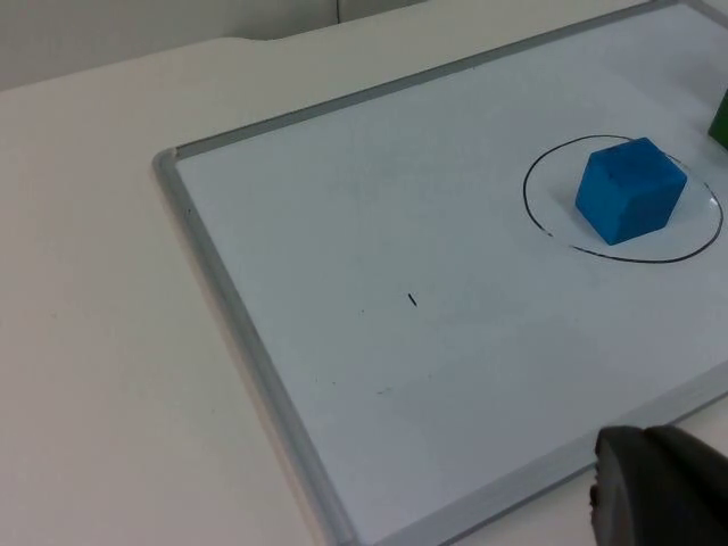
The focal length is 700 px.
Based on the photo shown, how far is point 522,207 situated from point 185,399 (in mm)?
289

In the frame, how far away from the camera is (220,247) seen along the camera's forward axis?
1.720 feet

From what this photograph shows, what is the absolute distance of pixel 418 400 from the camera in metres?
0.433

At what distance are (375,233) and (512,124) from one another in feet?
0.585

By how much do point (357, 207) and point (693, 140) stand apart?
0.956 feet

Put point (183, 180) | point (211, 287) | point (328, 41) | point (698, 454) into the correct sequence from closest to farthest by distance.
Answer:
1. point (698, 454)
2. point (211, 287)
3. point (183, 180)
4. point (328, 41)

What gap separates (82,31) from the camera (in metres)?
0.673

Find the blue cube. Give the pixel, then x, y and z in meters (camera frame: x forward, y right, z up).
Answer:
(628, 190), at (0.479, 0.177, 0.065)

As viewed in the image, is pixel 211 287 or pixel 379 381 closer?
pixel 379 381

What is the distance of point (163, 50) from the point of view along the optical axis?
2.353 ft

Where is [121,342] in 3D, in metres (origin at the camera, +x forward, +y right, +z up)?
(0.469, -0.165, -0.038)

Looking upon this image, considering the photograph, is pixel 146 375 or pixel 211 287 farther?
pixel 211 287

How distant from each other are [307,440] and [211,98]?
37.2 cm

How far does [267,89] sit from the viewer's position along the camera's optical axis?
2.166 feet

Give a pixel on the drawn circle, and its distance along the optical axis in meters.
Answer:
[547, 215], 0.537 meters

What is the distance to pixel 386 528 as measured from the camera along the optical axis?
0.382m

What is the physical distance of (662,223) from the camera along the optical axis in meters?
0.517

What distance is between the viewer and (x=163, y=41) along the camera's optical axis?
28.09 inches

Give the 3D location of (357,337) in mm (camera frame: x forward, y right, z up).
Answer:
(466, -7, -35)
